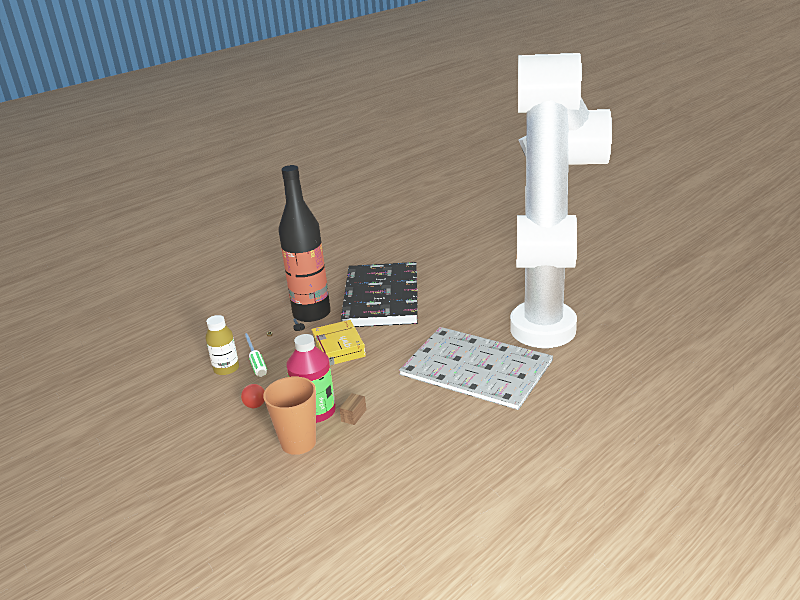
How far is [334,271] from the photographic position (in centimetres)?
165.4

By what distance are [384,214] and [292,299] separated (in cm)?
49.8

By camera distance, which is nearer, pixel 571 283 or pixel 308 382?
pixel 308 382

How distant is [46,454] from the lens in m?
1.199

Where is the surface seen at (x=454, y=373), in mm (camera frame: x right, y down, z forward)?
(92, 124, 1291)

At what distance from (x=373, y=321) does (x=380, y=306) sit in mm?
39

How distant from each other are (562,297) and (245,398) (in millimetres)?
570

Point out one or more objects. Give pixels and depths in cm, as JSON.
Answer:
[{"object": "cup", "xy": [294, 419], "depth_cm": 111.3}, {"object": "screwdriver", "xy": [256, 360], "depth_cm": 134.5}]

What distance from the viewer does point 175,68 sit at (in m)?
3.395

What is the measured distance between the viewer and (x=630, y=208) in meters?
1.822

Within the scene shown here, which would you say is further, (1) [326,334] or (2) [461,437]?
(1) [326,334]

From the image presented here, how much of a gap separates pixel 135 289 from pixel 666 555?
118.9cm

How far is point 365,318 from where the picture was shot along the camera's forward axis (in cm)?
144.7

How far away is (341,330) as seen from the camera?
55.01 inches

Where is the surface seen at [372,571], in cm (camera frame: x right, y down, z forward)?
(-3.5, 34.2, 96.1)

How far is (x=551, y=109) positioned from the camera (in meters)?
1.224

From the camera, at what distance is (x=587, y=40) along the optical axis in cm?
330.5
